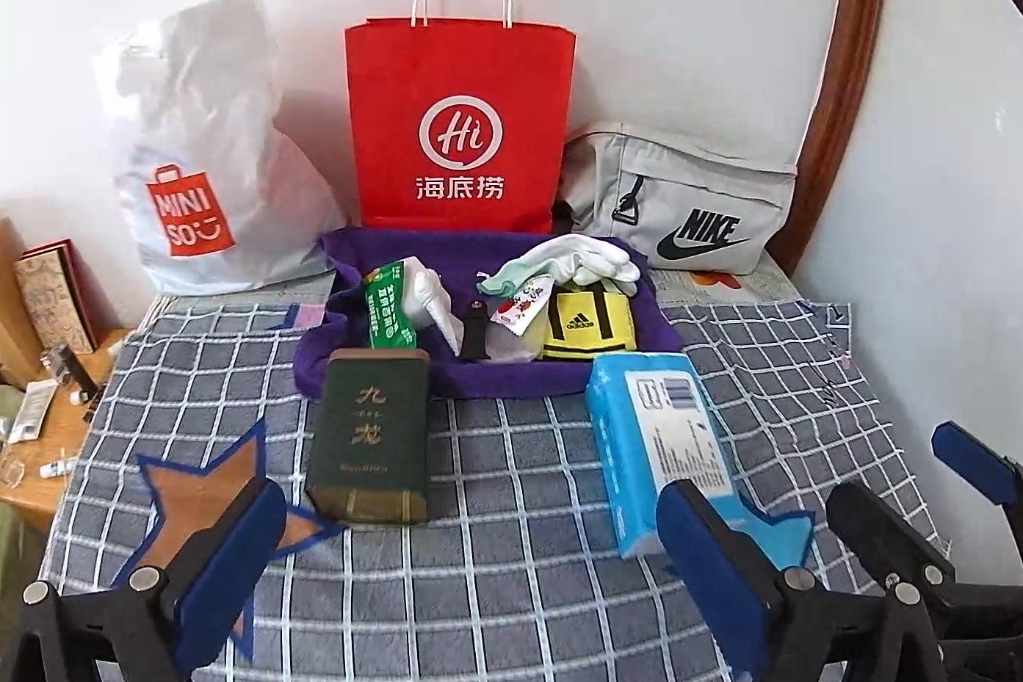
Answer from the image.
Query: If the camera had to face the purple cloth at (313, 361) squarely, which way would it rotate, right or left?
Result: Left
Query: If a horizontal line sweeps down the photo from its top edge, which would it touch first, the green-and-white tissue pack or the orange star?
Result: The green-and-white tissue pack
